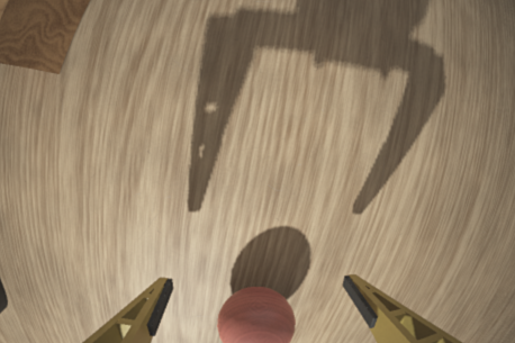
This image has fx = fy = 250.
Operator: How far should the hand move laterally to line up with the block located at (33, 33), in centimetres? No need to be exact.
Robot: left 11
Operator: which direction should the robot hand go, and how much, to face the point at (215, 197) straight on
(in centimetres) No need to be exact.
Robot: left 2, up 3
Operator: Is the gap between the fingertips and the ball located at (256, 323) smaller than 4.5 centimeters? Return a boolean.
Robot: true
